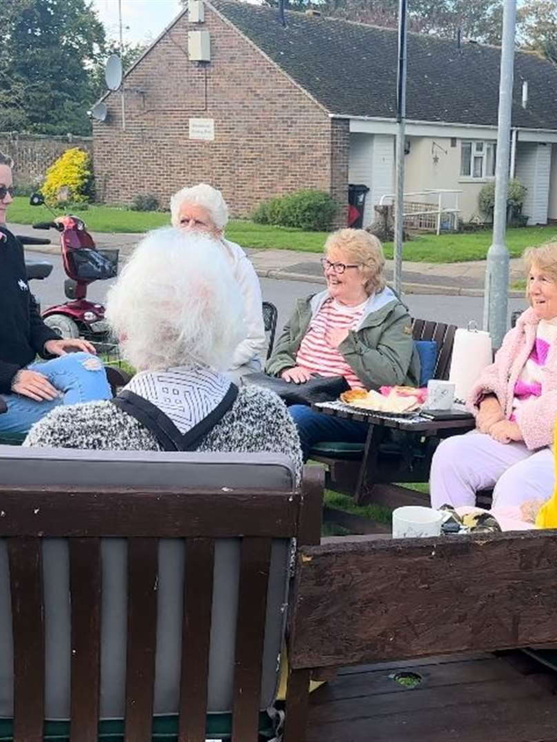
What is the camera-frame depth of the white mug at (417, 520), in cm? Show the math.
Edge pixels: (391, 522), (443, 522)
Real size across the line of sight ≈ 13.7 cm
Size in the image = 443 - 391 = 52 px
Focal length ≈ 1020 px
Depth = focal length * real size / size in the image = 1020 * 13.7 / 52 = 268.7 cm
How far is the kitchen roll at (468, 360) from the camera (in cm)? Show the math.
Edge pixels: (474, 329), (463, 402)
Real size across the line of sight ≈ 34.2 cm
Size in the image = sqrt((474 - 463)^2 + (402 - 329)^2) = 74 px
Depth = focal length * real size / size in the image = 1020 * 34.2 / 74 = 471.4 cm
